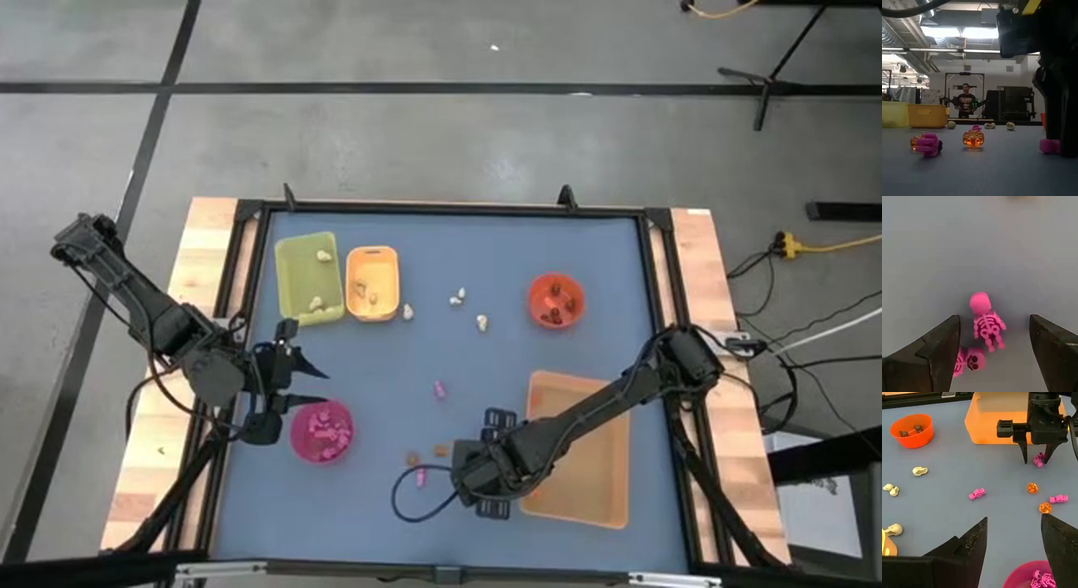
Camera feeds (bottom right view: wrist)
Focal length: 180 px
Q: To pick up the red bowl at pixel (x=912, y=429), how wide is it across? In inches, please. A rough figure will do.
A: 4 inches
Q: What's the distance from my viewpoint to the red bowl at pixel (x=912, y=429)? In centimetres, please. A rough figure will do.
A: 54 centimetres
